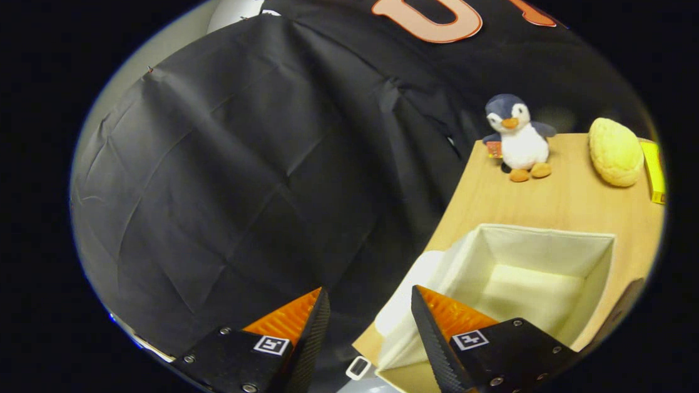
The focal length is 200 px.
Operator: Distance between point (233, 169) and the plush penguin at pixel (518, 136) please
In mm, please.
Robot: 787 mm
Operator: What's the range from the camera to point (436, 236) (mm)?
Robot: Maybe 522 mm.
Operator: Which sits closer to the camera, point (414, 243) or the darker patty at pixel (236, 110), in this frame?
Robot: I can't spot any darker patty.
